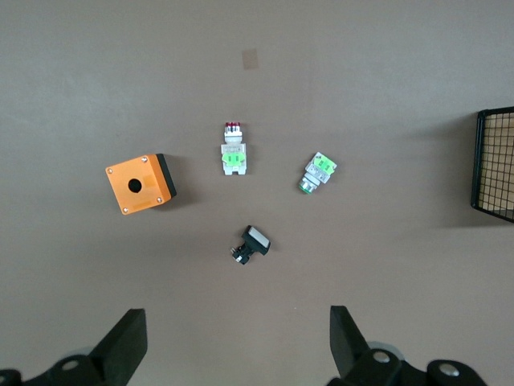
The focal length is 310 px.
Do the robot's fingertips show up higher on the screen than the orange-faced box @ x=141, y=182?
no
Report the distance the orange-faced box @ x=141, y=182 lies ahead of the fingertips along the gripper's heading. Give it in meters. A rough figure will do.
0.31
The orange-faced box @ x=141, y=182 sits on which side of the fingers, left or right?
left
